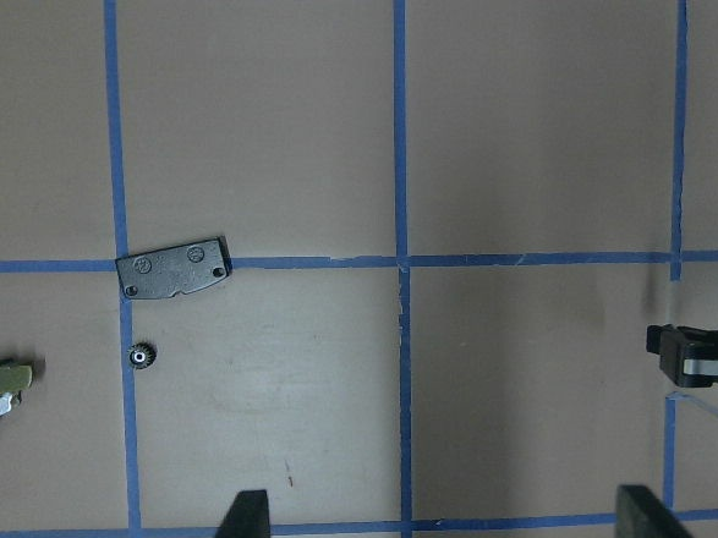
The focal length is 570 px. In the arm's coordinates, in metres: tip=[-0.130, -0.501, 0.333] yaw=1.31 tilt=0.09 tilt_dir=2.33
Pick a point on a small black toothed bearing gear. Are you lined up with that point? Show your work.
Small black toothed bearing gear: pixel (142, 353)
Spot straight below the gripper: (393, 347)
Offset right in the picture ~ -0.214 m
Offset up in the picture ~ 0.001 m
Picture right, in the arm's axes = (cos(yaw), sin(yaw)) = (cos(1.31), sin(1.31)) = (0.258, 0.966)
Picture up, in the arm's axes = (-sin(yaw), cos(yaw)) = (-0.966, 0.258)
Move = offset right * picture right + offset up * picture up = -0.214 * (0.258, 0.966) + 0.001 * (-0.966, 0.258) = (-0.056, -0.206) m
New position = tip + move = (-0.130, -0.501) + (-0.056, -0.206) = (-0.186, -0.707) m
Length of the move = sqrt((-0.056)**2 + (-0.206)**2) = 0.213 m
Lined up (within 0.02 m)? 0.213 >= 0.02, so no
